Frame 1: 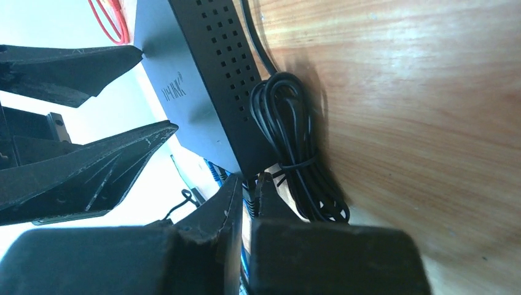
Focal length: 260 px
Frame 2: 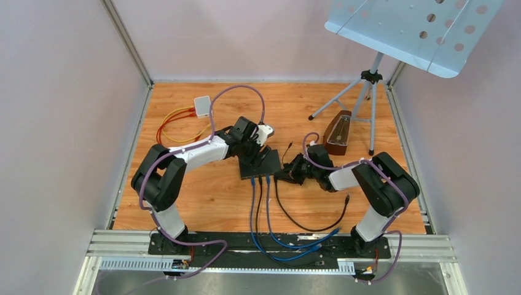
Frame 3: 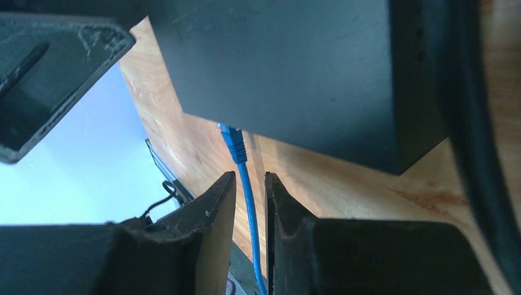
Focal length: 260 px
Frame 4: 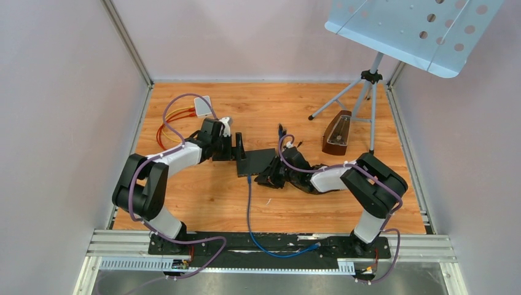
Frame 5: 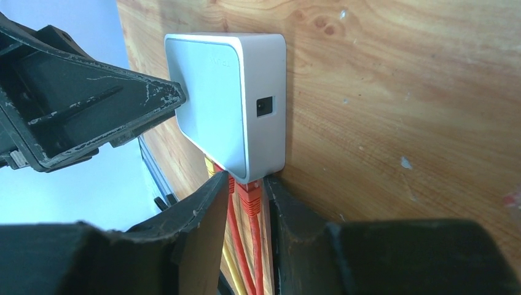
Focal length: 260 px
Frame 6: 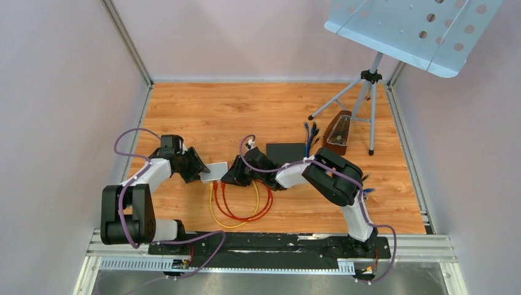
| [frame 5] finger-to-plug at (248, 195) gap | 10 millimetres |
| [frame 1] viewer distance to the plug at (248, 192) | 107 millimetres |
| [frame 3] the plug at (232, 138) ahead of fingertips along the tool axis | 25 millimetres |
